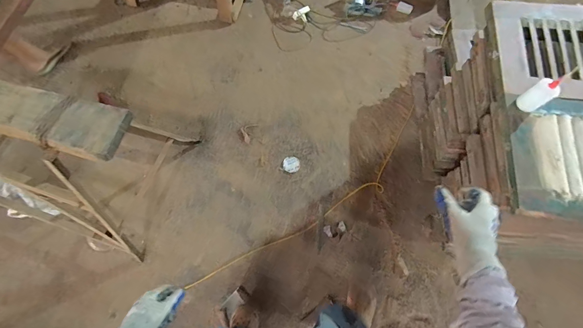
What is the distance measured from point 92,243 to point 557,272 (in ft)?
6.80

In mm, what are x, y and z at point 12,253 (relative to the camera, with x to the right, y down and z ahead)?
(-1305, 419, 1415)

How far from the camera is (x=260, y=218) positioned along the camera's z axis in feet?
4.84

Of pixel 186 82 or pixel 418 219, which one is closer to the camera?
pixel 418 219

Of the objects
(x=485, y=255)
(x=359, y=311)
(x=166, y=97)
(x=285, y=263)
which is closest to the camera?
(x=485, y=255)

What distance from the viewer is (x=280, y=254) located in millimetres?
1429

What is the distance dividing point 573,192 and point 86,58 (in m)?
2.28

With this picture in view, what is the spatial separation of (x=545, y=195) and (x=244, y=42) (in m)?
1.65

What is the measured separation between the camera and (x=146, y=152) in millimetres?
1560

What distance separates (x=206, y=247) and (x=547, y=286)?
1.55 m

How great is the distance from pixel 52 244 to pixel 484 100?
1911mm

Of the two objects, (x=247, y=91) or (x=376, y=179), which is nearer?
(x=376, y=179)

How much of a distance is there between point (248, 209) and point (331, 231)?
0.42 metres

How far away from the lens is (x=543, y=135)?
2.622 feet

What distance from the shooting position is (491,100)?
92.0 centimetres

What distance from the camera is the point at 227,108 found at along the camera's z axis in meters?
1.69

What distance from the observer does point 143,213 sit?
1.44 meters

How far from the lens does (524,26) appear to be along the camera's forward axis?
0.94 meters

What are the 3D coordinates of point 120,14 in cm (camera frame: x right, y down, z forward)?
(-107.3, -94.0, 190.1)

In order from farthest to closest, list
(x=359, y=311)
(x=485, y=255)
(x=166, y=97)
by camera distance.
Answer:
1. (x=166, y=97)
2. (x=359, y=311)
3. (x=485, y=255)

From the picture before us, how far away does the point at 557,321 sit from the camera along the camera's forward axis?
1.34m

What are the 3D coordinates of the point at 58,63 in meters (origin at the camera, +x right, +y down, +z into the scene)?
(-1.369, -0.590, 1.774)

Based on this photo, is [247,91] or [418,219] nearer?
[418,219]
